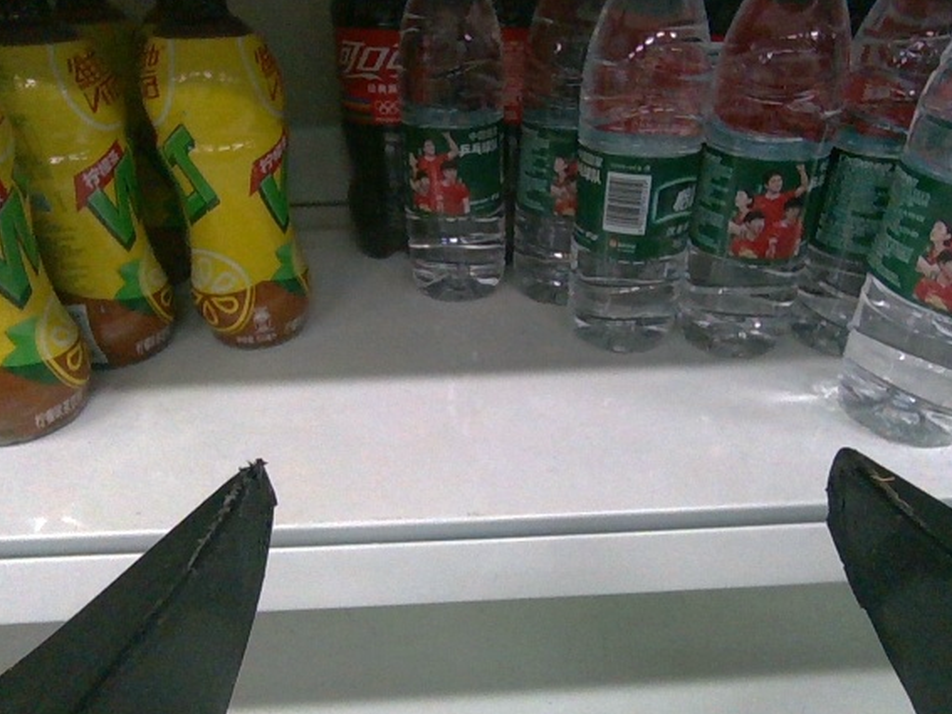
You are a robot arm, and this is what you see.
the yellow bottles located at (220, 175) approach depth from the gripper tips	25.9 centimeters
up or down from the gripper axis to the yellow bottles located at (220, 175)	down
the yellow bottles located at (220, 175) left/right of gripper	left
